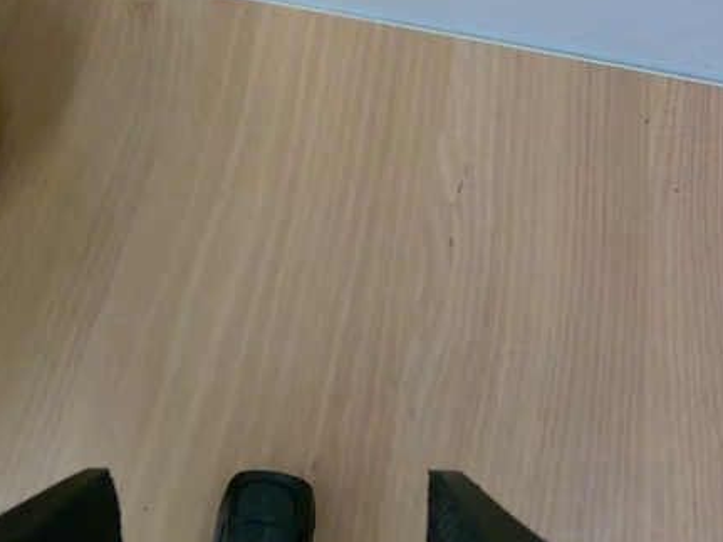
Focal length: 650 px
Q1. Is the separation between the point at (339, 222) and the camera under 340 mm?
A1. yes

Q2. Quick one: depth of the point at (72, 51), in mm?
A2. about 265 mm

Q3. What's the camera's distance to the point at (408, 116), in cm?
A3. about 26.3 cm

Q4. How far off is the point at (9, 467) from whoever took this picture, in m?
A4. about 0.197 m

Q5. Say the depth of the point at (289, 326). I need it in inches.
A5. about 8.8 in

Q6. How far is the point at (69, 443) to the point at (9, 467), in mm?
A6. about 19 mm

